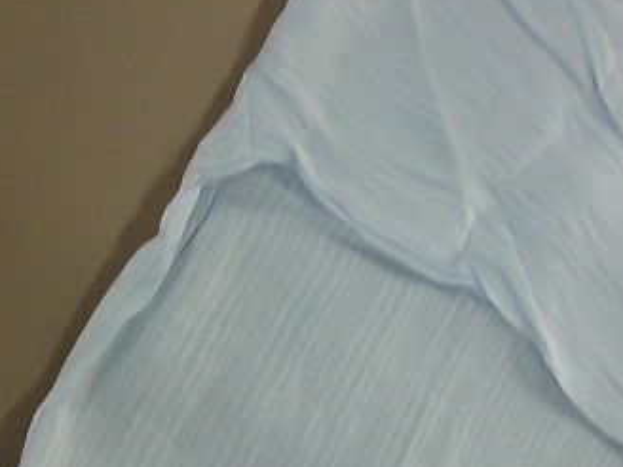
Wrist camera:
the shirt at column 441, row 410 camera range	380 mm
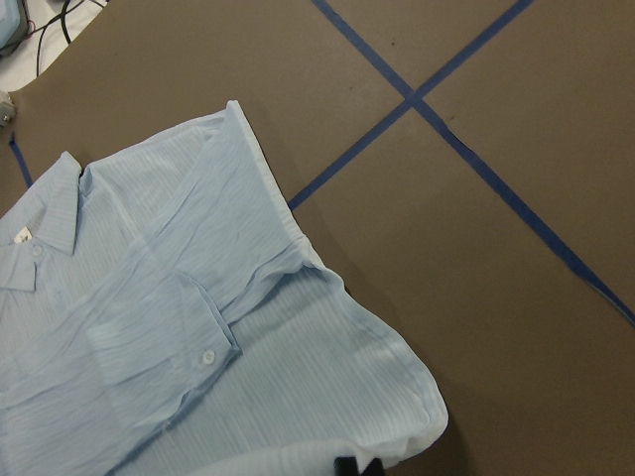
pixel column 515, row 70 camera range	371 mm
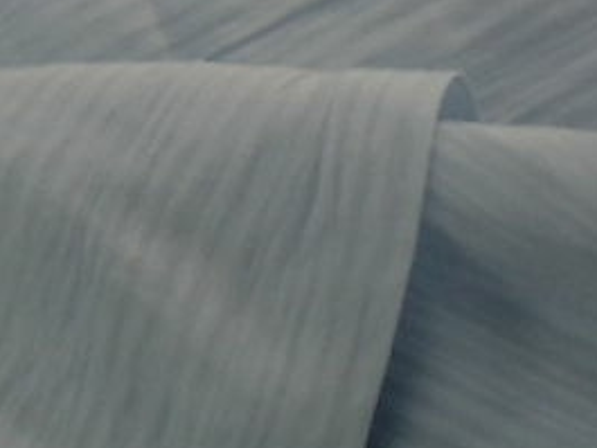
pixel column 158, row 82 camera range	194 mm
